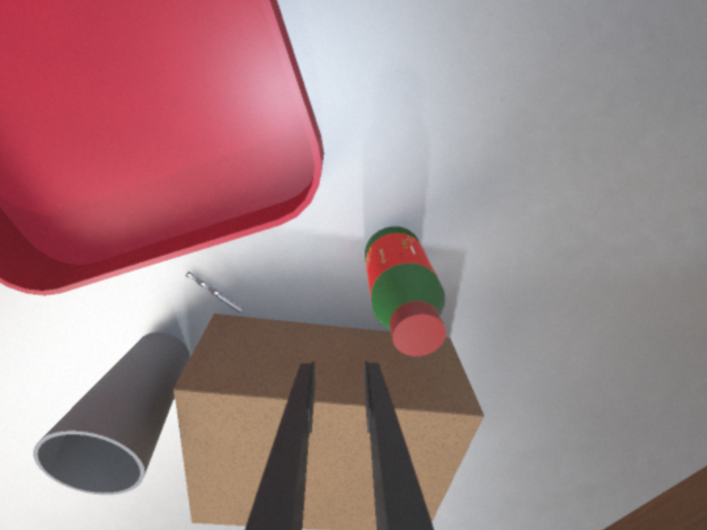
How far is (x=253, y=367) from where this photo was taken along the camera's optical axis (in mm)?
262

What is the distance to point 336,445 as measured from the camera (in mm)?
267

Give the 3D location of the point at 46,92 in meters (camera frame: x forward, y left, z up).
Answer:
(0.224, 0.203, 0.113)

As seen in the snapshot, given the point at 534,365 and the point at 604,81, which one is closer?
the point at 604,81

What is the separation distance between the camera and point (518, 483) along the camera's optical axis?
455mm

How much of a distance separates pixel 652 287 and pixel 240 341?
367 mm

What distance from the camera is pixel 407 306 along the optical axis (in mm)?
198

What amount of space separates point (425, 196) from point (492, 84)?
0.084 m

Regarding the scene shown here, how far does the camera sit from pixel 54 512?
1.489 feet

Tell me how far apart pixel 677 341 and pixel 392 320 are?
0.336m

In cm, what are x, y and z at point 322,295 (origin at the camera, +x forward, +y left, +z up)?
(30.9, 2.9, -2.8)

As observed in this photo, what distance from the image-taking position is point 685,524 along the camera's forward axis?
191.9 centimetres

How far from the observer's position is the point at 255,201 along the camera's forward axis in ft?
0.866

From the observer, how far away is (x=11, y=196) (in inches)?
10.00

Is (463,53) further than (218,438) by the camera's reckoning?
No

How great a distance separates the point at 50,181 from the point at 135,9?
138 mm
